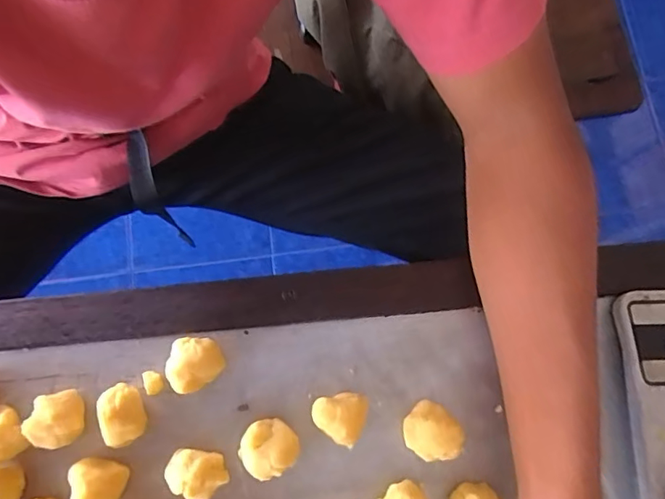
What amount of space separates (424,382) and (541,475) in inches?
3.75

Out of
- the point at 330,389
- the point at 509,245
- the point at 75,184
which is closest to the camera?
the point at 509,245

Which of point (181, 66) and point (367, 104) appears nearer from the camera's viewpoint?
point (181, 66)

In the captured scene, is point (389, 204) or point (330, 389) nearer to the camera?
point (330, 389)

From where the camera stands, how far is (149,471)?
0.34 m

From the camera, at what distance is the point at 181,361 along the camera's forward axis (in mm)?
333

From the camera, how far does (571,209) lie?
1.036 ft

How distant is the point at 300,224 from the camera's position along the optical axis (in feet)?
1.79

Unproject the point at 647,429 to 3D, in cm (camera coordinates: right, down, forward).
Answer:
(20.2, 11.5, 34.0)

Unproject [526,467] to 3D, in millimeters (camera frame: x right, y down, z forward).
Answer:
(110, 123, 297)

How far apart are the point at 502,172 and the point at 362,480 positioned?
0.22 meters

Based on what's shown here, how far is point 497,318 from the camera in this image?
33.2 cm

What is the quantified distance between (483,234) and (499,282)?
33 mm

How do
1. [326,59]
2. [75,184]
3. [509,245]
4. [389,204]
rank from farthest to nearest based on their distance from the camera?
[326,59], [389,204], [75,184], [509,245]

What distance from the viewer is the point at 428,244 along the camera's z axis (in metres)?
0.52

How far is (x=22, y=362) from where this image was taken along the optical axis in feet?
1.17

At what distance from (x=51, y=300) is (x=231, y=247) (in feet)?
2.39

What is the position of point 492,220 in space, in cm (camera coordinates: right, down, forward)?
(10.1, -1.9, 32.9)

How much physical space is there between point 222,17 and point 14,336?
0.836 ft

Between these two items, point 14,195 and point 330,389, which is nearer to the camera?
point 330,389

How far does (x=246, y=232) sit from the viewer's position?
3.611 ft

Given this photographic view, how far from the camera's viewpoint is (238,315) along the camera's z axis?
0.36m

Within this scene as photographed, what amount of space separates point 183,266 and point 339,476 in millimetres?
782
